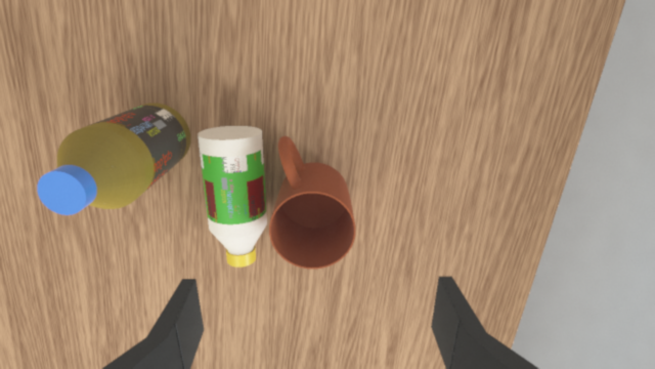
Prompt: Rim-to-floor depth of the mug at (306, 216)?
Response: approximately 77mm

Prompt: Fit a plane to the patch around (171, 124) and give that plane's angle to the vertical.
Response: approximately 0°

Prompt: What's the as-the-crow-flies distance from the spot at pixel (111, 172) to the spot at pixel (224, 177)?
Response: approximately 98mm

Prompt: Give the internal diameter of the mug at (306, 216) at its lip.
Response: approximately 73mm

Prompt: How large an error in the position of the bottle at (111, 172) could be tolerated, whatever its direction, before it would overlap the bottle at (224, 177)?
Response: approximately 18mm

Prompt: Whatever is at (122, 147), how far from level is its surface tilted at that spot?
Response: approximately 58°

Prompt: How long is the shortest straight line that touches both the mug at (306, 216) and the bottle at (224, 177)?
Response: approximately 11mm

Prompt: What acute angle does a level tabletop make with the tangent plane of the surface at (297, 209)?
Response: approximately 0°

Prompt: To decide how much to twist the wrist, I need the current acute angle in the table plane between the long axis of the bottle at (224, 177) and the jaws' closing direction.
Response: approximately 90°

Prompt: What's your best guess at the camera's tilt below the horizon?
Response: approximately 69°

